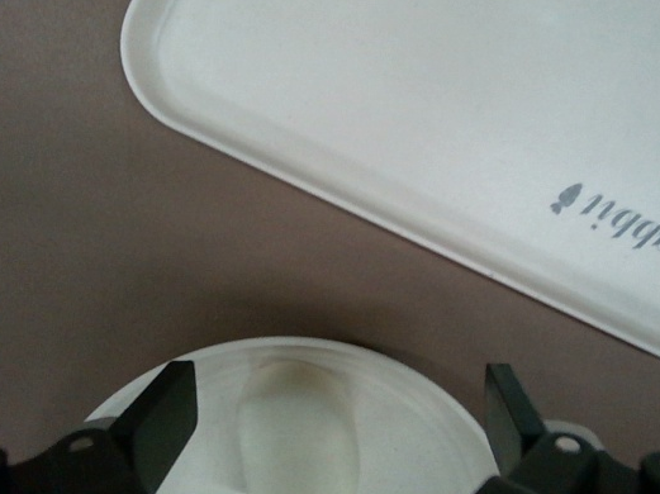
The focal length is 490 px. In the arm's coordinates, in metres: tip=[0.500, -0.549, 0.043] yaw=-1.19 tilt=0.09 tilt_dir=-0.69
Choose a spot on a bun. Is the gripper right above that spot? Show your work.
Bun: at (298, 443)
Where the gripper would land: (339, 358)
Offset right in the picture ≈ -0.016 m
Offset up in the picture ≈ -0.025 m
Picture right, in the arm's axes = (cos(yaw), sin(yaw)) = (cos(-1.19), sin(-1.19)) = (0.372, -0.928)
Picture up, in the arm's axes = (-sin(yaw), cos(yaw)) = (0.928, 0.372)
Move = offset right × picture right + offset up × picture up = -0.016 × (0.372, -0.928) + (-0.025) × (0.928, 0.372) = (-0.029, 0.006) m
New position = tip + move = (0.500, -0.549) + (-0.029, 0.006) = (0.471, -0.543) m
Distance to move = √((-0.029)² + 0.006²) = 0.030 m
Lined up (within 0.02 m)? 0.030 ≥ 0.02, so no
